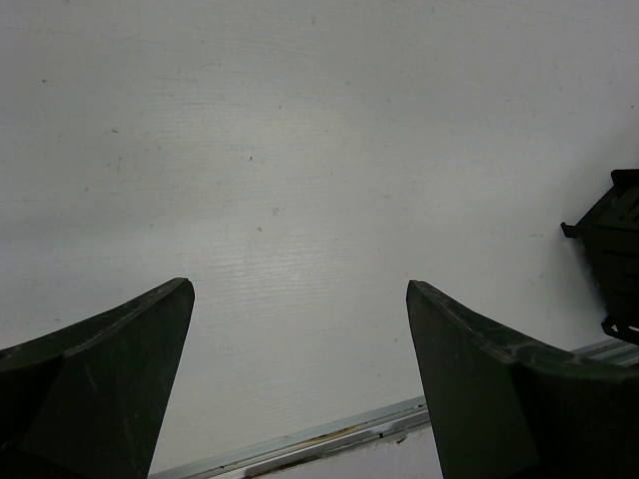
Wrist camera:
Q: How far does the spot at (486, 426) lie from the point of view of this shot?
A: 8.4 cm.
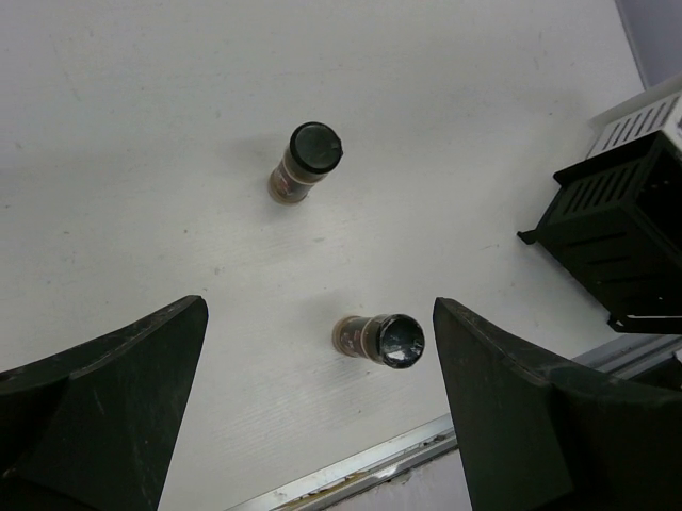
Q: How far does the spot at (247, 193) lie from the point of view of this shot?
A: 39.9 cm.
